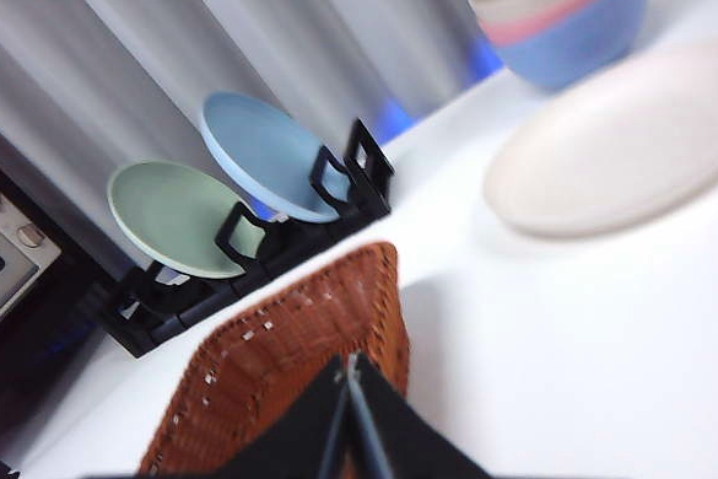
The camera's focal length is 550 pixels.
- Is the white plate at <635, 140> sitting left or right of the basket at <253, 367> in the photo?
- right
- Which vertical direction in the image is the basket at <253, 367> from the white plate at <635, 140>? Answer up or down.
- down
